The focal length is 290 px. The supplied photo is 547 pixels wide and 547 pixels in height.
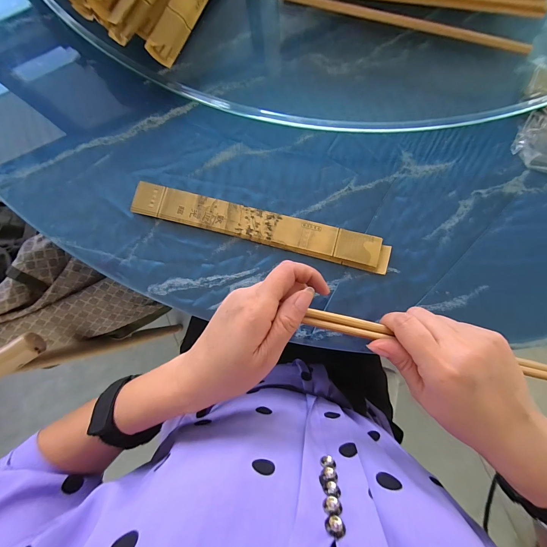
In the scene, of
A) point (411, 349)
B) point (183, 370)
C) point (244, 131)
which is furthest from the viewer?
point (244, 131)

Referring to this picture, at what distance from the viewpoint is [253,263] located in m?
0.314

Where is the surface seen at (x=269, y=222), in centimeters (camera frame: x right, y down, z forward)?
(-0.5, -5.4, 30.9)

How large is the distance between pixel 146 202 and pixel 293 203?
15.8 centimetres

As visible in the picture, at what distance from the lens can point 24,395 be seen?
1.030 metres

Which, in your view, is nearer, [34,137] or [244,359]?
[244,359]

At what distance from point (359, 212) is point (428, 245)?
80mm

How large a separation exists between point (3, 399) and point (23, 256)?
0.891 metres

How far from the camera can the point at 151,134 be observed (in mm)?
336

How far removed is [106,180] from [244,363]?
26.1 cm

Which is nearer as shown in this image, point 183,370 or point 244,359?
point 244,359

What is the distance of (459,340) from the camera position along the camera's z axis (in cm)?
20.2

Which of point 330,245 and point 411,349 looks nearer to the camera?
point 411,349

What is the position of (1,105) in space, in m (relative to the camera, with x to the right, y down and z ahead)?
(-0.378, -0.233, 0.408)

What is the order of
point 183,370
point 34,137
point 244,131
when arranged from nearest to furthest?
1. point 183,370
2. point 244,131
3. point 34,137

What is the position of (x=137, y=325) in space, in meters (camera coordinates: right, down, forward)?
(-0.299, 0.115, 0.647)

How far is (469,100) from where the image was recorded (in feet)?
0.941

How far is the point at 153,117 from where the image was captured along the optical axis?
0.336m

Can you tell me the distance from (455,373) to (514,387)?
4.9cm

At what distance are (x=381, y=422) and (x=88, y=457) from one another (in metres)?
0.387

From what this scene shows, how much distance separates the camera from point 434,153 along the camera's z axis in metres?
0.319

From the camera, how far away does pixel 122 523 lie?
0.592ft

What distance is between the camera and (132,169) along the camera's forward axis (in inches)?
12.84
